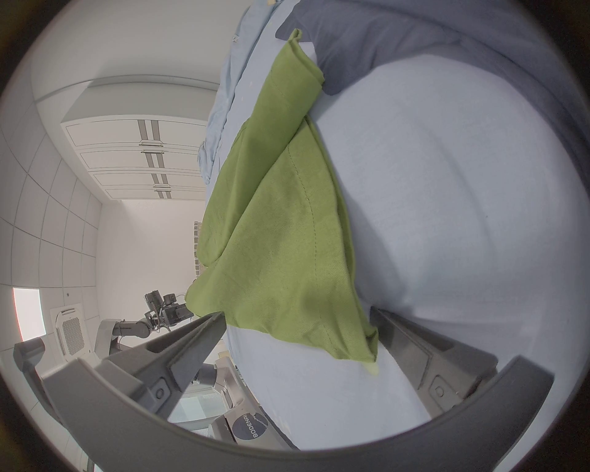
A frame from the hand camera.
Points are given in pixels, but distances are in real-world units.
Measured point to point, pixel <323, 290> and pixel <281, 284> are 0.039 m apart.
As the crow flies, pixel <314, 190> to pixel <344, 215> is 0.026 m.
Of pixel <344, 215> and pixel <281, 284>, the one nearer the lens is pixel <344, 215>.
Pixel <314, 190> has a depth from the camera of 0.093 m.
